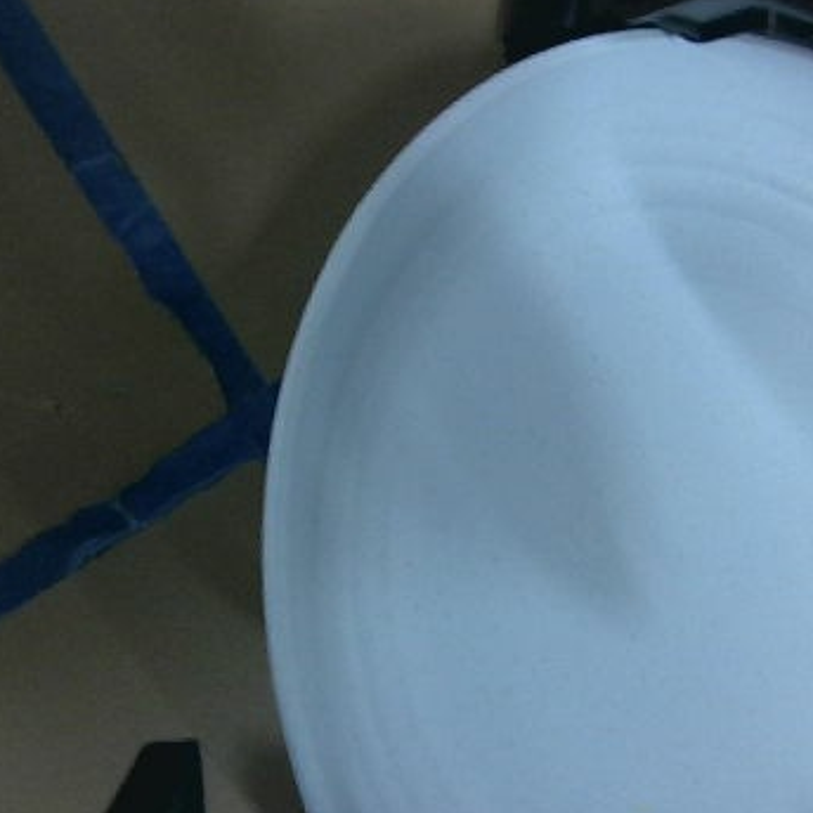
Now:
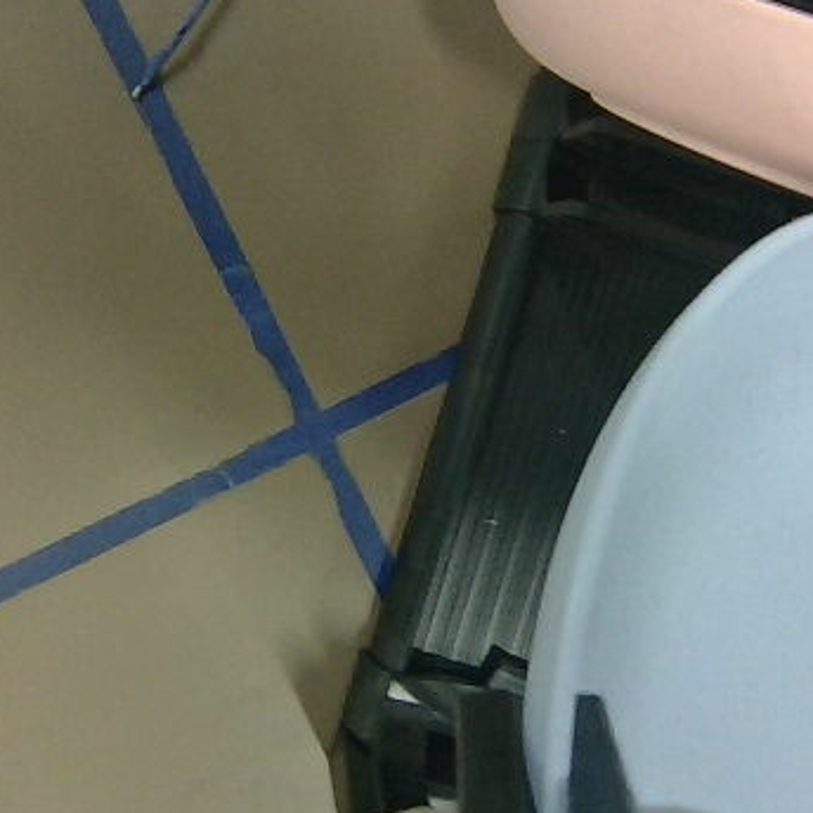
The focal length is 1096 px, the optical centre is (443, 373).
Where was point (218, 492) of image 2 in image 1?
[113, 539]
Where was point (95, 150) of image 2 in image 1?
out of view
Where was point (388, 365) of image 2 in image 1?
hidden
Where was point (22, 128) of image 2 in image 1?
out of view
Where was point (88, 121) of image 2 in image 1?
out of view
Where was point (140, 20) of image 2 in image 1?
out of view
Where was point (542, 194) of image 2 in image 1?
out of view
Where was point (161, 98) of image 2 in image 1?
out of view
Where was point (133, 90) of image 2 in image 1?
out of view
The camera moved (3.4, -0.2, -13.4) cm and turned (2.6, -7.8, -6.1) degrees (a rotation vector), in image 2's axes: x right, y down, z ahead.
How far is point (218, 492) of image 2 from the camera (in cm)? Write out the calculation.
In image 1: (113, 539)
Lens distortion: small
Without the rotation = (113, 539) rotated by (-2.6, 7.8, 6.1) degrees = (251, 557)
Disparity in y = 557 - 492 = 65 px
Pixels from centre = 557 - 373 = 184 px
Depth = (focal length * move down - pixels from centre * move ahead) / disparity = (1096 * (-0.2) - 184 * (-13.4)) / 65 = (-219.2 - (-2465.6)) / 65 = 2246.4 / 65 = 34.6 cm
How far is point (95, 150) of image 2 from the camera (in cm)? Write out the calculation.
In image 1: out of view, so can't triangulate
Estimated depth ~ 33.6 cm
